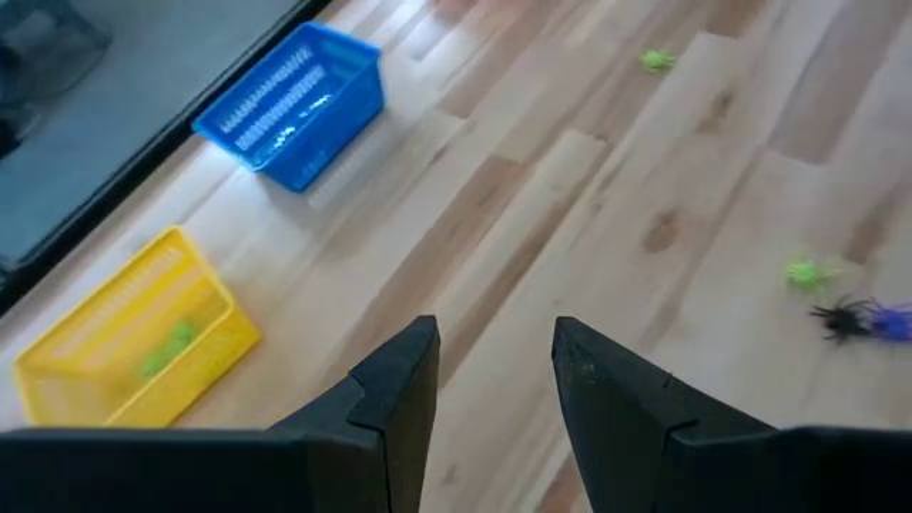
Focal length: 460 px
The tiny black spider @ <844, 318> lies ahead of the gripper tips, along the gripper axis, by 145 mm.
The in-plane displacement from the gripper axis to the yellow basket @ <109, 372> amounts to 297 mm to the left and 159 mm down.
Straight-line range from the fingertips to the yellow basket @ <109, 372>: 404 mm.
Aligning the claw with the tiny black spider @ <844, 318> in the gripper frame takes 216 mm to the right and 69 mm down.
